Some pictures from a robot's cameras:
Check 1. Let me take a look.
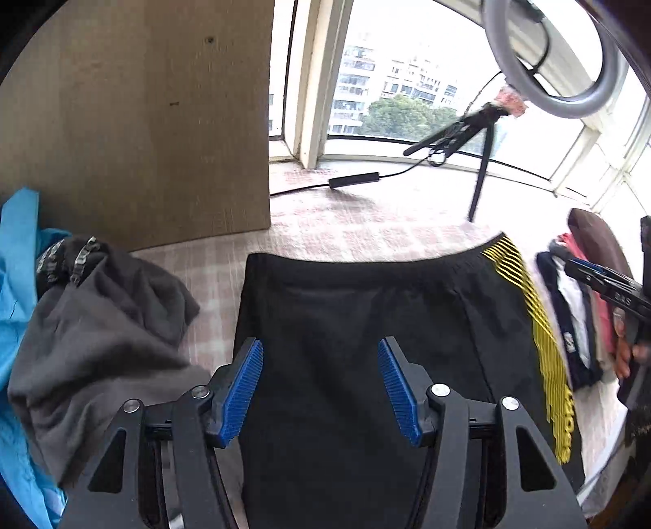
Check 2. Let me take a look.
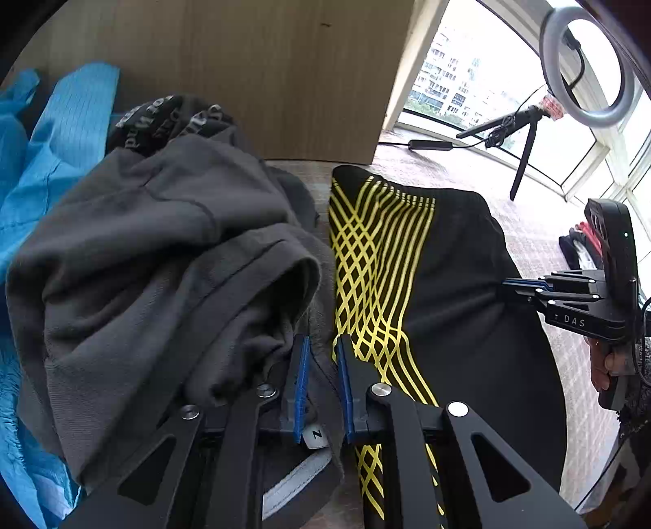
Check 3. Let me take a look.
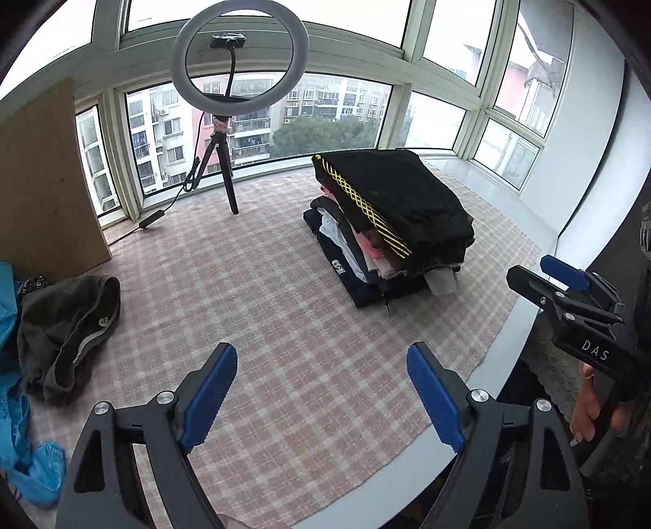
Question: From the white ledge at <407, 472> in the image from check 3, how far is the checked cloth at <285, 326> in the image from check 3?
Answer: 11.0 inches

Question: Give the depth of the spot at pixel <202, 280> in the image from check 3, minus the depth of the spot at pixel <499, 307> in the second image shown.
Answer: 8.2 inches

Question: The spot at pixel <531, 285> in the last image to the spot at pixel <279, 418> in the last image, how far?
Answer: 11.9 inches

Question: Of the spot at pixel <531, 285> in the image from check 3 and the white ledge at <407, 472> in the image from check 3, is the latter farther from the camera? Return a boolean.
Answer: true

